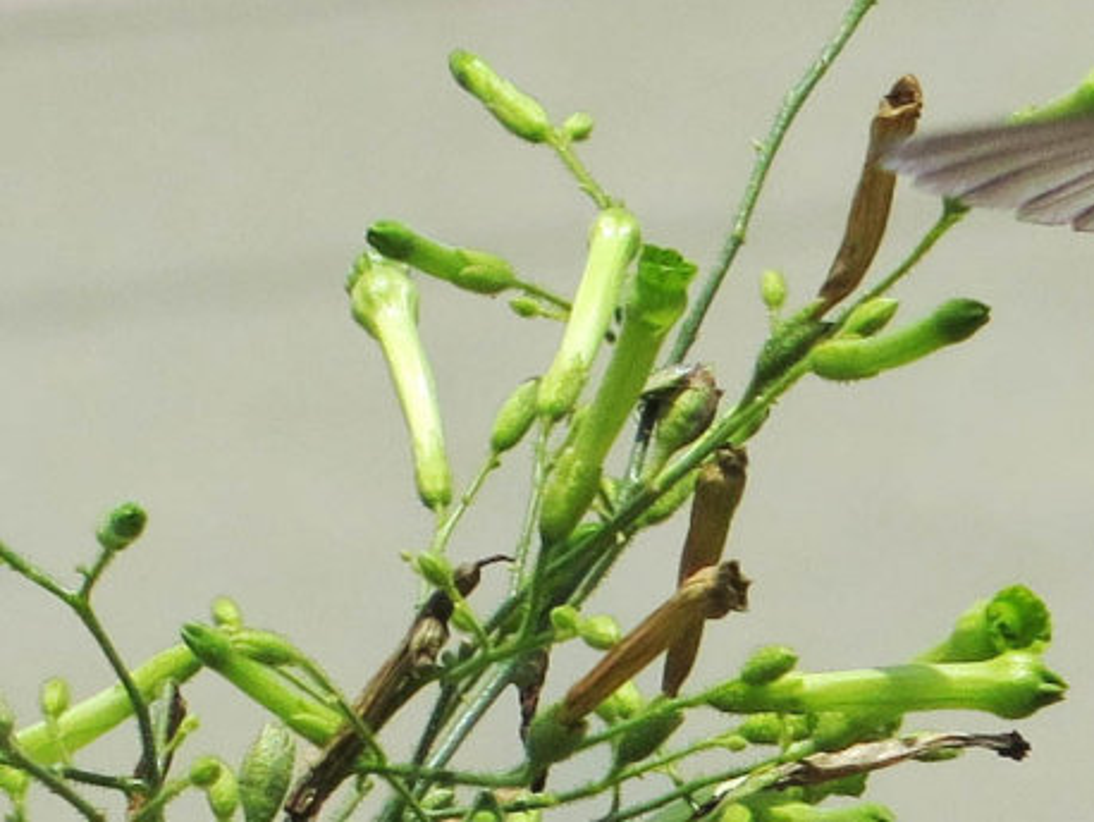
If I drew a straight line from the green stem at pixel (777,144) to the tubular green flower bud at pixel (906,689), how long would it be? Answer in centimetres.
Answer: 5.4 cm
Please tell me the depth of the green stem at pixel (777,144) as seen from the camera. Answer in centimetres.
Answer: 34.0 cm
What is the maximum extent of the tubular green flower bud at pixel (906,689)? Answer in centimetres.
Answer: 3.4 cm
